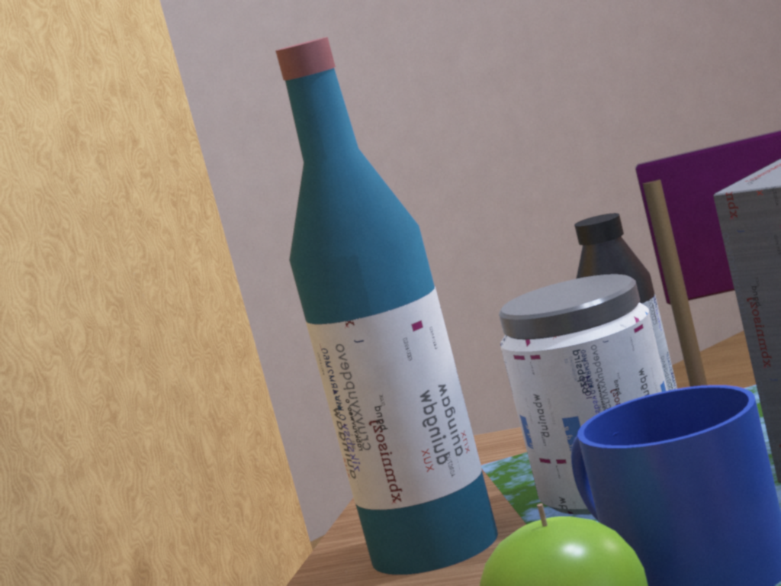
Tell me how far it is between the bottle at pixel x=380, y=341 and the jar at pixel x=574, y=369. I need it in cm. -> 11.3
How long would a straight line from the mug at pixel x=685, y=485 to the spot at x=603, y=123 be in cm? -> 390.0
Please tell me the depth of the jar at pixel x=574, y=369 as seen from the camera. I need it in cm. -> 96.8
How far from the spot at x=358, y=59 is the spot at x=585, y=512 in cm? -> 325.4
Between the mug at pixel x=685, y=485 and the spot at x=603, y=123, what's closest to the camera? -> mug at pixel x=685, y=485
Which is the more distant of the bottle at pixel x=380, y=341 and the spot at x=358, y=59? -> spot at x=358, y=59
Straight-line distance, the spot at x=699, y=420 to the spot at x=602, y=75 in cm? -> 383.8
